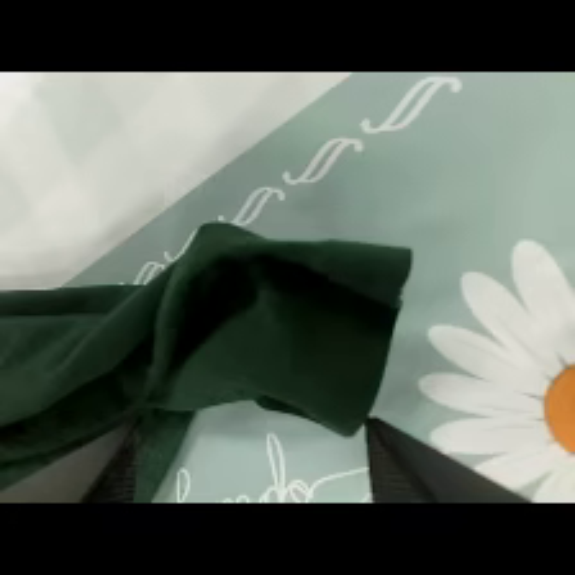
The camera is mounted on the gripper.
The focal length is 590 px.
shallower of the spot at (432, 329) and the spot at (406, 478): The spot at (406, 478).
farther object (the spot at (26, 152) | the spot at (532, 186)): The spot at (26, 152).
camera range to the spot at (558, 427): 197 mm.
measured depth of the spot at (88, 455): 158 mm.
